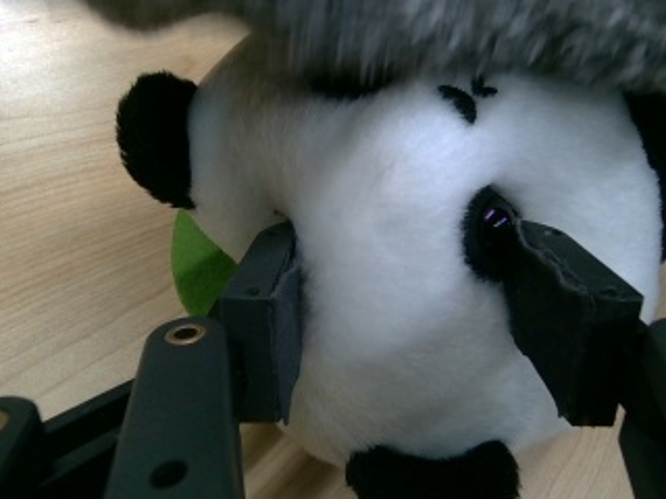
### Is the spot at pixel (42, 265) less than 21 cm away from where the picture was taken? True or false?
True.

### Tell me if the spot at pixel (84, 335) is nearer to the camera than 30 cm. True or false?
True.

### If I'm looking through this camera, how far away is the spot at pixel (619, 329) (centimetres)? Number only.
6.5

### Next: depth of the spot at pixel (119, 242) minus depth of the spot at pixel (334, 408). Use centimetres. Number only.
5.3

